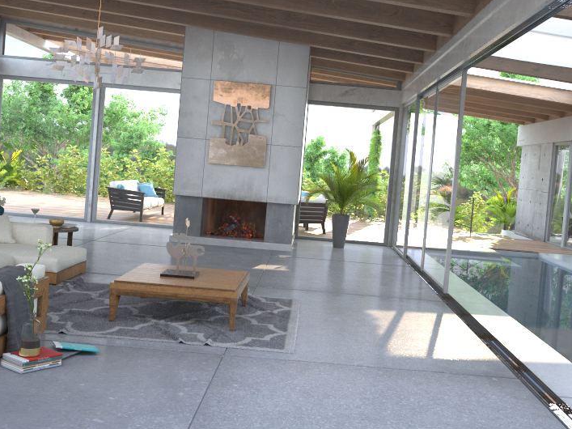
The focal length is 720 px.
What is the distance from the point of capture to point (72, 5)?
11.0 meters

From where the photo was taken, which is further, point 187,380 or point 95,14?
point 95,14

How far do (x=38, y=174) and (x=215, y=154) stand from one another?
14.2 feet

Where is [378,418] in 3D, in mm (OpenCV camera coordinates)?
(532, 1170, 4154)

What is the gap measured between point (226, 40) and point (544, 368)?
7.84 metres

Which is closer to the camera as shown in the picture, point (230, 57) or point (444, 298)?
point (444, 298)

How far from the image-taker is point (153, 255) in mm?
10098

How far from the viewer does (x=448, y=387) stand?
485 centimetres

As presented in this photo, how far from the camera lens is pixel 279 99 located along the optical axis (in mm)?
11615

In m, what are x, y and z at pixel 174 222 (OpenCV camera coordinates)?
(-1.84, 0.14, 11.95)

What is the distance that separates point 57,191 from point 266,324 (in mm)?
8928

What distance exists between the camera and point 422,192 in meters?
11.0

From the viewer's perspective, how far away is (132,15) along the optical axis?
11039mm

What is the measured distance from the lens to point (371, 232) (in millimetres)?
13857

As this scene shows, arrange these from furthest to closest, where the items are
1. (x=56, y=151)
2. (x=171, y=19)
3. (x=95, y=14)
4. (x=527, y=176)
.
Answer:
1. (x=527, y=176)
2. (x=56, y=151)
3. (x=95, y=14)
4. (x=171, y=19)

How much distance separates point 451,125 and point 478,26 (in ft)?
6.45

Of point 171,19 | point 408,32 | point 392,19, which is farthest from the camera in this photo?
point 171,19

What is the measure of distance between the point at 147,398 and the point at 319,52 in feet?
28.8

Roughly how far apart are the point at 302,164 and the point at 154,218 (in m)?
3.19

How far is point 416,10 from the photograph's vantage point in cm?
854

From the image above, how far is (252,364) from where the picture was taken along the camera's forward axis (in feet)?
16.6

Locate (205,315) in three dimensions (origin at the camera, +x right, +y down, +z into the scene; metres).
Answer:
(-0.72, 0.90, 6.48)
